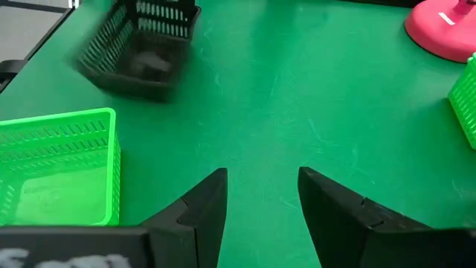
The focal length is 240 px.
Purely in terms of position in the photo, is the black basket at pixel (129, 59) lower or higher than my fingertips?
higher

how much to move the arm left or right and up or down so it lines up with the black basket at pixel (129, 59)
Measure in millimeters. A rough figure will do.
left by 167, up by 37

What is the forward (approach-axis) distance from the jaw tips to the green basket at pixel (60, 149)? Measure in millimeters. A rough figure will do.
133

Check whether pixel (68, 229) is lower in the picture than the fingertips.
yes

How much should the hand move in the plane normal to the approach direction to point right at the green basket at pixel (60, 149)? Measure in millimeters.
left by 198, down by 46

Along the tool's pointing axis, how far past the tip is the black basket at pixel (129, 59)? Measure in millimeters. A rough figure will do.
263

